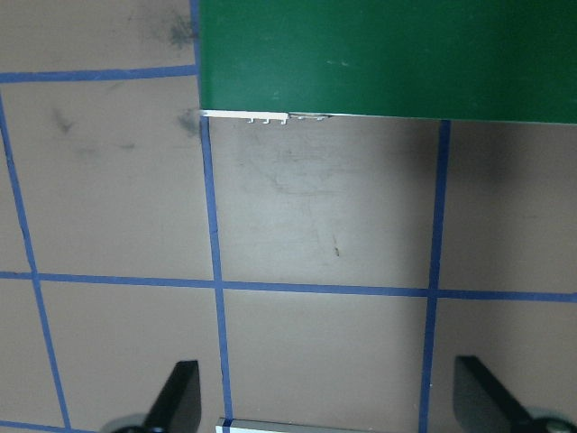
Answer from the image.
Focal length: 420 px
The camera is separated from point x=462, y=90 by 32.8cm.
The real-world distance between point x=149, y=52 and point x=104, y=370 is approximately 40.6cm.
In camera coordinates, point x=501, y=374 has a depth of 46.8cm.
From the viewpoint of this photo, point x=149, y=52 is 42.8cm away.
